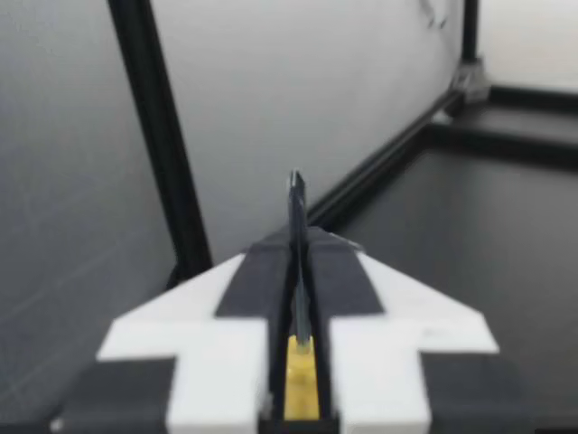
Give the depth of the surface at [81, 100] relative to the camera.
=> 35.1 centimeters
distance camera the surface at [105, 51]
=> 35.4 centimeters
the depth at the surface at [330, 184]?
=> 61.4 centimeters
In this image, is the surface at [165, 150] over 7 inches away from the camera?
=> yes
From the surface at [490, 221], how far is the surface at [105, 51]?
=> 37.1 centimeters
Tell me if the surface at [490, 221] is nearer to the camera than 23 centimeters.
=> no
